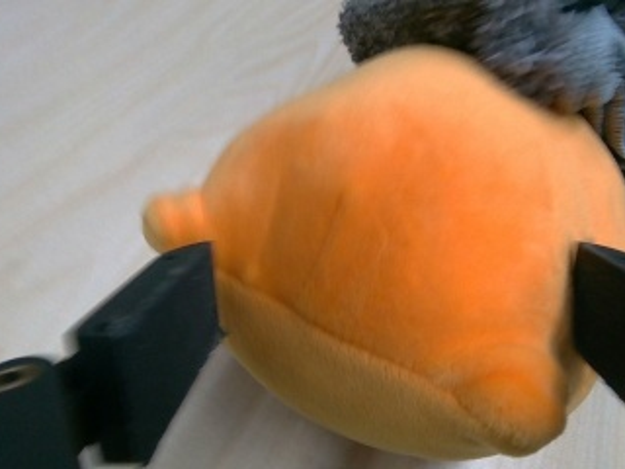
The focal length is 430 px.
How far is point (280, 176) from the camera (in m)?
0.092
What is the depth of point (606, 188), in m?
0.099
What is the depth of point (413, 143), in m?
0.099
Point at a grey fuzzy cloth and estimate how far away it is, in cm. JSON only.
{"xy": [598, 75], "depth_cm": 11.0}
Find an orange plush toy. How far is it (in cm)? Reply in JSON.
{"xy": [397, 208], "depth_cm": 9.2}
